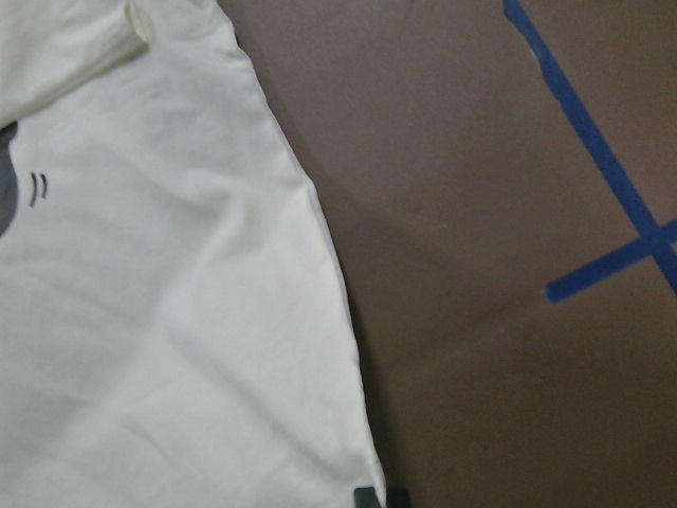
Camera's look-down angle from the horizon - 79°
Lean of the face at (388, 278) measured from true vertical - 90°
